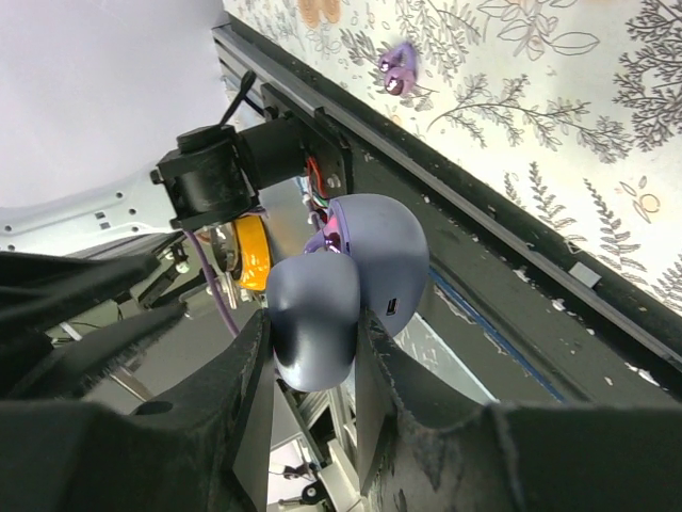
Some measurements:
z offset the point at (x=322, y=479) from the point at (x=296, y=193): 33.5 cm
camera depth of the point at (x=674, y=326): 19.7 cm
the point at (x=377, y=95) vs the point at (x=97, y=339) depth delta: 14.6 cm
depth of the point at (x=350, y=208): 13.4 cm
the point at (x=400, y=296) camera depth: 14.3 cm
